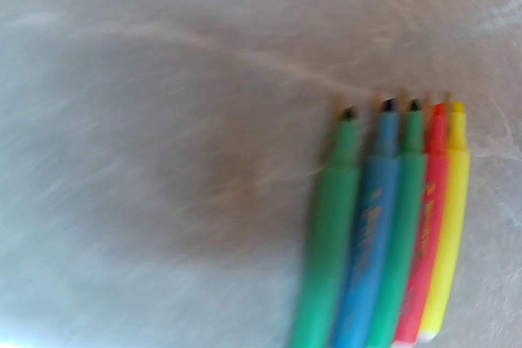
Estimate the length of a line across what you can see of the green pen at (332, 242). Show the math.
Actual span ≈ 1.6 cm
Edges: (309, 238), (348, 245)
Span in the image = √((348 - 309)² + (245 - 238)²) = 40 px
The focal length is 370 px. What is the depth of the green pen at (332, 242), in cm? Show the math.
Depth = focal length · actual span / span in the image = 370 · 1.6 / 40 = 14.8 cm
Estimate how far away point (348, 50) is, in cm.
15.0
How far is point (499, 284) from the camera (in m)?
0.181
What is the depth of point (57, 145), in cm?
12.9
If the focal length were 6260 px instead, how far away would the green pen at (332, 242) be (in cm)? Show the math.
Depth = focal length · actual span / span in the image = 6260 · 1.6 / 40 = 250.4 cm
